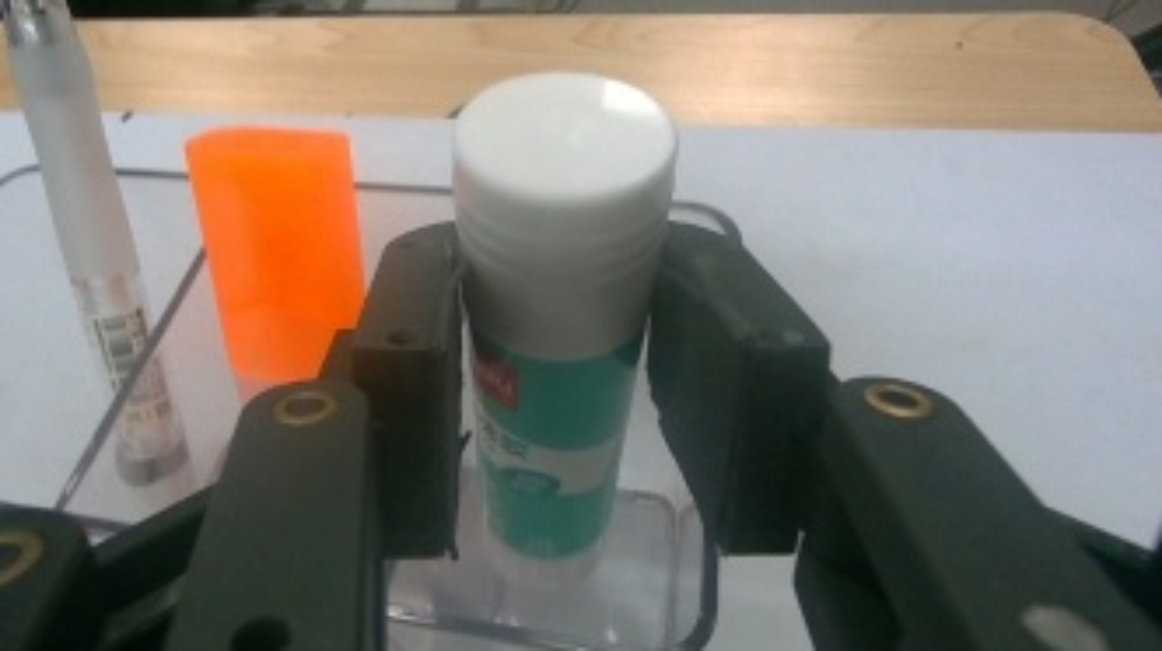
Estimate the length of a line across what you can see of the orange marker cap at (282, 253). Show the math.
True size ≈ 2.3 cm
Edges: (211, 268), (358, 239)
Size in pixels = √((358 − 211)² + (268 − 239)²) = 150 px
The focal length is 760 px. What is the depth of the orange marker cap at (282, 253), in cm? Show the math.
Distance = focal length × true size / size in pixels = 760 × 2.3 / 150 = 11.7 cm
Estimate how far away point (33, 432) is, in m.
0.136
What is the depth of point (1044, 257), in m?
0.222
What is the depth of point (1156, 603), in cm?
6.0
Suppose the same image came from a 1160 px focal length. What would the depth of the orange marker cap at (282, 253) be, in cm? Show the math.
Distance = focal length × true size / size in pixels = 1160 × 2.3 / 150 = 17.8 cm
